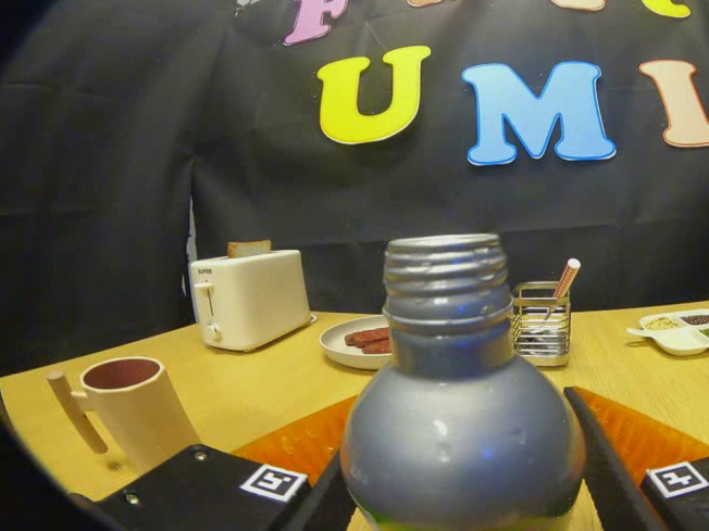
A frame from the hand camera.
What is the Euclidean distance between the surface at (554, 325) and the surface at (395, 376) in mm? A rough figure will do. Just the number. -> 325
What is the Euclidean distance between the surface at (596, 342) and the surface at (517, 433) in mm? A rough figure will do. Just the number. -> 410
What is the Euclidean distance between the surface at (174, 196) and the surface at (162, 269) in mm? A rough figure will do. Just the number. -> 273
